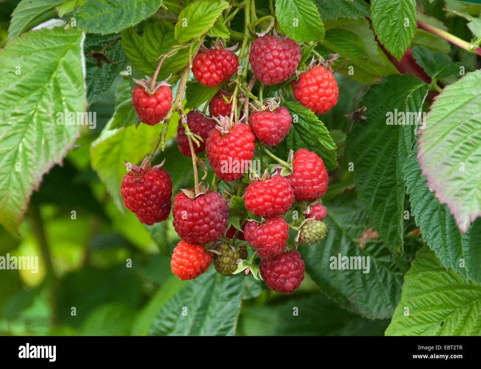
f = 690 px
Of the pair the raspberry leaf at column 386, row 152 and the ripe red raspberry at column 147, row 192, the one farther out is the raspberry leaf.
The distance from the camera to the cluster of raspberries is 24.8 cm.
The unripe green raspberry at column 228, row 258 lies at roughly 26.2 cm from the camera.
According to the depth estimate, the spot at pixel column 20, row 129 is 24.2 cm from the camera.
